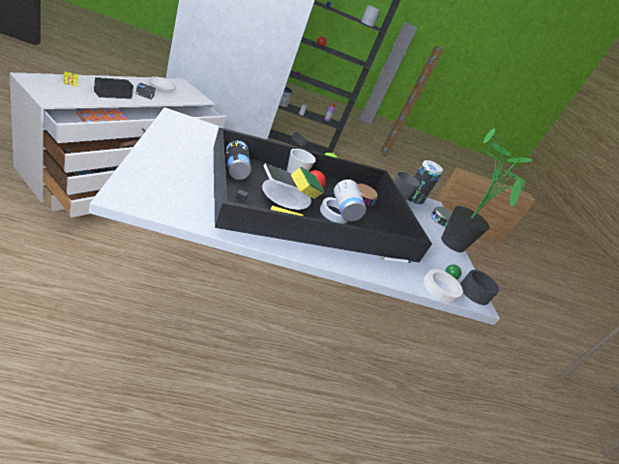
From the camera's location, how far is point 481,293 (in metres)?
1.142

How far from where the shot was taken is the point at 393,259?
116.7 cm

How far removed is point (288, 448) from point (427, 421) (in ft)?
1.980

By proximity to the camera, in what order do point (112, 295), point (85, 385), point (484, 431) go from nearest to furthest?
point (85, 385) < point (112, 295) < point (484, 431)

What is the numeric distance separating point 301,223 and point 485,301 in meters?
0.563

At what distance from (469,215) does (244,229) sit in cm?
75.0

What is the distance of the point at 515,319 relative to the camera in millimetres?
2431

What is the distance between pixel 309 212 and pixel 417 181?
0.479 m

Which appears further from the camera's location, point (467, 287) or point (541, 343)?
point (541, 343)

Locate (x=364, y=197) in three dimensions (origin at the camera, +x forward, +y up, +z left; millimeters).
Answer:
(1346, 111, -177)

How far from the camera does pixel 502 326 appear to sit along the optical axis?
7.632 feet

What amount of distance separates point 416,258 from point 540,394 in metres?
1.325

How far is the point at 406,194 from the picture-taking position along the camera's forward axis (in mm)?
1446

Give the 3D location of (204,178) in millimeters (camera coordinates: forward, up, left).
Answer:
(1150, 149, 291)

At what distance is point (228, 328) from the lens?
1.628m

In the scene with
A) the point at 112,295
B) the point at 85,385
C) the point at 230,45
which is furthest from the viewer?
the point at 230,45

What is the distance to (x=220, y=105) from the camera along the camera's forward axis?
94.20 inches

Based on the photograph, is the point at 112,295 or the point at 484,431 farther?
the point at 484,431

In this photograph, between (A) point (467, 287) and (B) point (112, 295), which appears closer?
(A) point (467, 287)

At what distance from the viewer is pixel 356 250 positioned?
3.731ft

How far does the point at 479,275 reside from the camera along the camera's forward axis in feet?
3.974

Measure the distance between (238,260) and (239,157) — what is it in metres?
0.863

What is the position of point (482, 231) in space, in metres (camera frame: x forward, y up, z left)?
(1.290, 0.002, -0.536)
